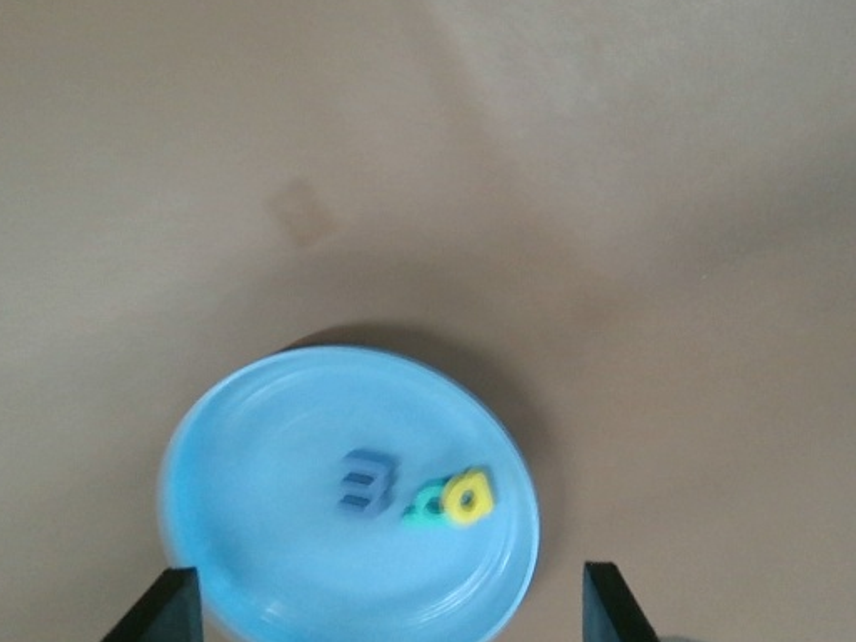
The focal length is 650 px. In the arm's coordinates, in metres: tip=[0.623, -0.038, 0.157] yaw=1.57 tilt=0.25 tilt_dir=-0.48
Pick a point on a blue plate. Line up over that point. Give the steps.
Blue plate: pixel (247, 459)
Spot straight below the gripper: (453, 353)
Offset right in the image: about -0.111 m
Offset up in the image: about -0.059 m
Image right, in the arm's axes = (cos(yaw), sin(yaw)) = (cos(1.57), sin(1.57)) = (0.001, 1.000)
Image up, in the arm's axes = (-sin(yaw), cos(yaw)) = (-1.000, 0.001)
Move = offset right * image right + offset up * image up = -0.111 * (0.001, 1.000) + (-0.059) * (-1.000, 0.001) = (0.059, -0.111) m
Target = tip + move = (0.623, -0.038) + (0.059, -0.111) = (0.682, -0.149) m
Distance to move = sqrt(0.059^2 + (-0.111)^2) = 0.126 m
Lined up before the move (within 0.02 m)? 0.126 >= 0.02, so no
